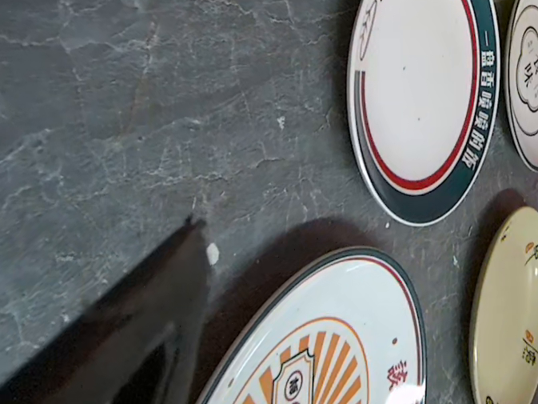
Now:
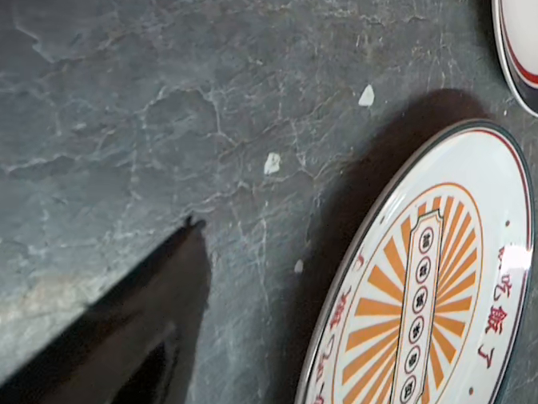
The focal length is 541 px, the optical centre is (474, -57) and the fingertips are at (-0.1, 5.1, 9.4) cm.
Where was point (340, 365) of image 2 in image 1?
out of view
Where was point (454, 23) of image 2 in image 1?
[314, 153]
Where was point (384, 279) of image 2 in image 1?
out of view
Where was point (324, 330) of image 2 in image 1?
out of view
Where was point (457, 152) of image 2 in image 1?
[321, 287]
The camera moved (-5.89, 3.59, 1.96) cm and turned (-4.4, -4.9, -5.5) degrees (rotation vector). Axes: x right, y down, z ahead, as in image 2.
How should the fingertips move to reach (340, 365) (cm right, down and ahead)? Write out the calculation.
Match in image 1: out of view, so can't triangulate
Estimated depth ≈ 21.9 cm
Right of the camera ≈ -5.4 cm
Down from the camera ≈ 16.0 cm
Offset = (right, down, depth) − fingertips = (-5.4, 16.0, 21.9) − (-0.1, 5.1, 9.4) = (-5.3, 10.9, 12.5) cm
Is that point where the fingertips would close? no
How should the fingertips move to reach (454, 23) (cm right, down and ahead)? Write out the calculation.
Match in image 1: (314, 153)
Lens distortion: small
Without the rotation = (314, 153) rotated by (4.4, 4.9, 5.5) degrees = (350, 89)
Disparity in x = 350 − 454 = -104 px
Pixels from centre = 350 − 474 = -124 px
Depth = (focal length × move right − pixels from centre × move ahead) ÷ disparity = (541 × (-5.89) − (-124) × 1.96) ÷ (-104) = (-3186.49 − (-243.04)) ÷ (-104) = -2943.45 ÷ (-104) = 28.3 cm
Right of the camera ≈ -1.0 cm
Down from the camera ≈ 3.9 cm
Offset = (right, down, depth) − fingertips = (-1.0, 3.9, 28.3) − (-0.1, 5.1, 9.4) = (-0.9, -1.2, 18.9) cm
Is that point where the fingertips would close? no
